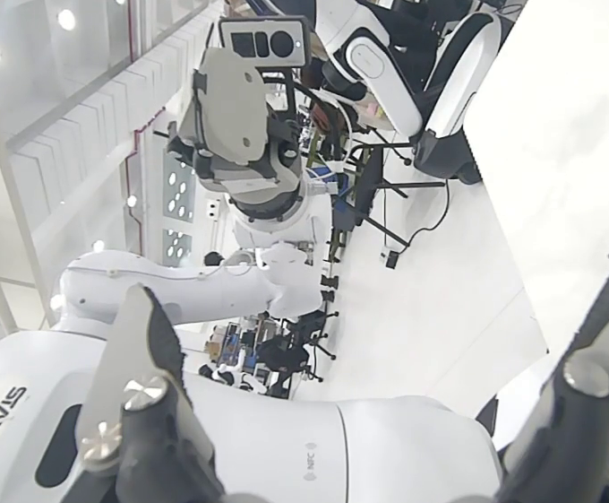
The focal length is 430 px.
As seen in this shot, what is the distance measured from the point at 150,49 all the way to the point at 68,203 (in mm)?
2431

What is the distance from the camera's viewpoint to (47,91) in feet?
17.679

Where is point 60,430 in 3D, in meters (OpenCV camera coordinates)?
(-0.209, 0.160, 0.389)

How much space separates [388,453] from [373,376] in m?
2.616

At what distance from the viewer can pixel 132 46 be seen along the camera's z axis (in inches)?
239.68

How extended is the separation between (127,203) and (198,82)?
6834 millimetres

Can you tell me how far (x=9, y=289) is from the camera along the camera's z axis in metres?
5.700

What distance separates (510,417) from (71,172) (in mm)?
5884

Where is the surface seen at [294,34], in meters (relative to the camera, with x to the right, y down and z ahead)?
(-0.002, -0.162, 0.313)

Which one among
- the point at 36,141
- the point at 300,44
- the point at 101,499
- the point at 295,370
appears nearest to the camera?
the point at 101,499

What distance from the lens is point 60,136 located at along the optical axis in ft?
17.212

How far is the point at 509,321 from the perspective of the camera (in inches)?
58.03

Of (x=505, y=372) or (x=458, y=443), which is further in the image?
(x=505, y=372)

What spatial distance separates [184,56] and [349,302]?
453.7cm

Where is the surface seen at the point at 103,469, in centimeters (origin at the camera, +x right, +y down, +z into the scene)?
(-3.7, 4.2, 8.2)

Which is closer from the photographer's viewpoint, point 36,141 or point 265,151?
point 265,151

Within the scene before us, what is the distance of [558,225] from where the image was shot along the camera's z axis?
323 mm

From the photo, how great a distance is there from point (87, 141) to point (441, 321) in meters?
5.161

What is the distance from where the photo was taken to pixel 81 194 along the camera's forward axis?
572.1cm

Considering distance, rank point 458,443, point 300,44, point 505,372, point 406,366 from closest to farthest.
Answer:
point 300,44
point 458,443
point 505,372
point 406,366

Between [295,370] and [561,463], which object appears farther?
[295,370]

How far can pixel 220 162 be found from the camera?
0.274 m

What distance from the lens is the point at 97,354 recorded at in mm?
465
